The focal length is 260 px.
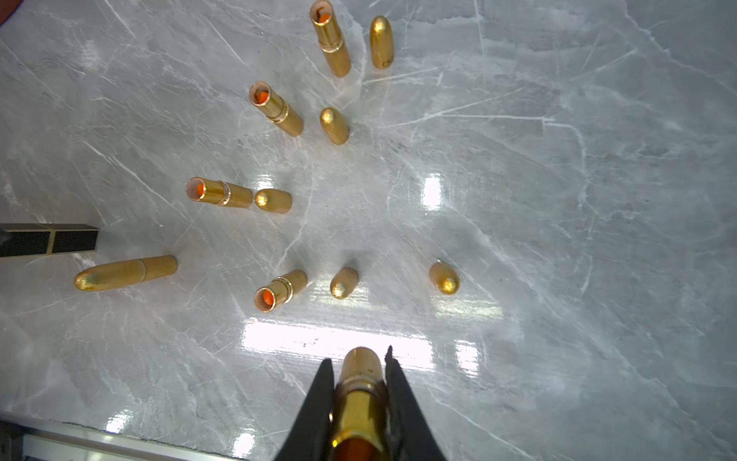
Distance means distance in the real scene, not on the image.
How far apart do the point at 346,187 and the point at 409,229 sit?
0.064 m

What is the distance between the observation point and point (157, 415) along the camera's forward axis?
0.842 feet

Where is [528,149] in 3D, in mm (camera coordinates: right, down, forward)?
(134, -56, 206)

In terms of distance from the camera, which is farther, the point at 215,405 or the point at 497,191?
the point at 215,405

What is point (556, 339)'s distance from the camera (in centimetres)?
20.1

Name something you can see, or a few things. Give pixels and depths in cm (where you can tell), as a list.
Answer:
- gold lipstick (361,398): 7.4 cm
- black lipstick (48,239)

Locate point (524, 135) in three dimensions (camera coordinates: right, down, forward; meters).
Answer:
(0.131, -0.067, 0.206)

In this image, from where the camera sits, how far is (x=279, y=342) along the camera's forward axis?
0.781 ft

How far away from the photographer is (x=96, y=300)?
0.269 meters

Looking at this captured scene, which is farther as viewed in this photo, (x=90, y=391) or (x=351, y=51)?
(x=90, y=391)

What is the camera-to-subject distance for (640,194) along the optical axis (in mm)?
193

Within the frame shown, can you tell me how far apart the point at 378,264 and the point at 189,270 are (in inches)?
7.31

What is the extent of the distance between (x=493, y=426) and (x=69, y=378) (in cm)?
42.1

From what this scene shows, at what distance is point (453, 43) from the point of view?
0.216 metres

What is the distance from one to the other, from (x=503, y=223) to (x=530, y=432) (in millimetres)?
155

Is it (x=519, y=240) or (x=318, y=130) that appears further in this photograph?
(x=318, y=130)

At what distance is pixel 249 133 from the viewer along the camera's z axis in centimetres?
24.4

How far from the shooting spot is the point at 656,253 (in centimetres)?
19.1
